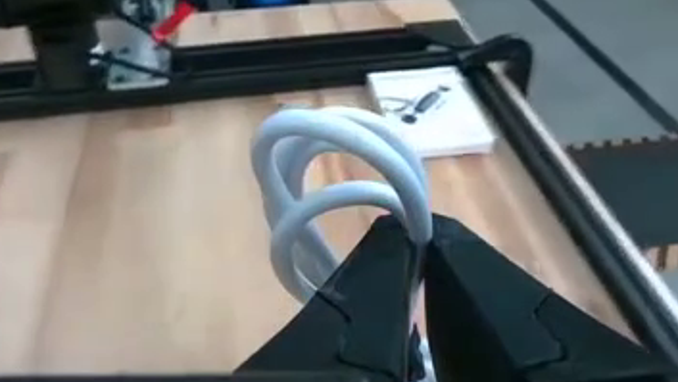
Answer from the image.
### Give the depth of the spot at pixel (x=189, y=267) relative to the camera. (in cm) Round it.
around 43 cm

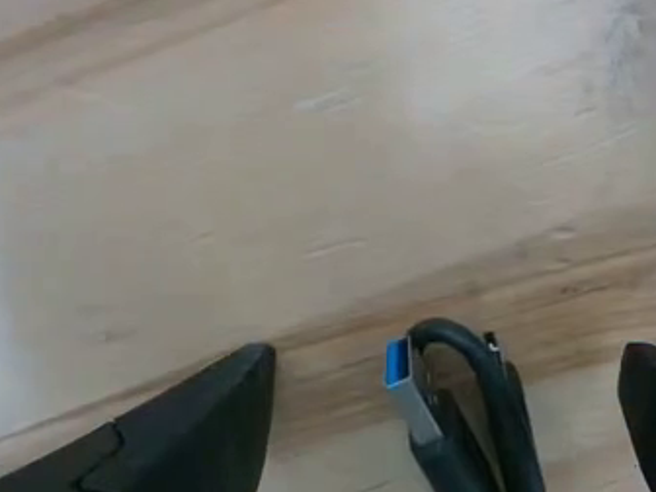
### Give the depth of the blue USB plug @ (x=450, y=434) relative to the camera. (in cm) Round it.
around 10 cm

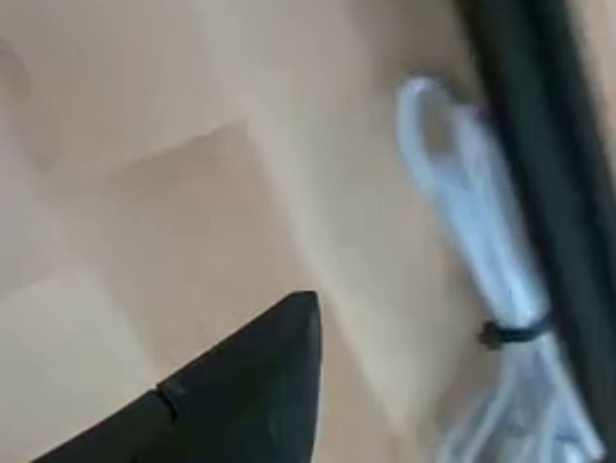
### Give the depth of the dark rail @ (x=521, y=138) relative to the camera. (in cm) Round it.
around 17 cm

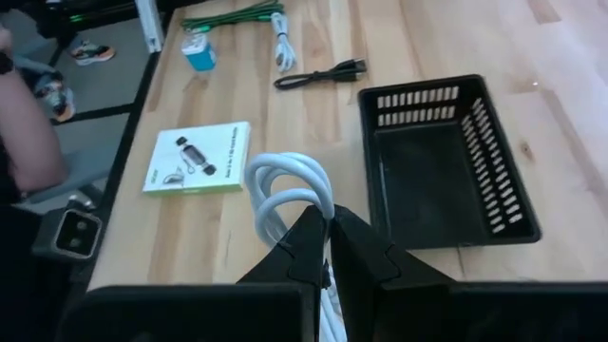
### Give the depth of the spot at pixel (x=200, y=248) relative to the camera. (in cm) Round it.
around 31 cm

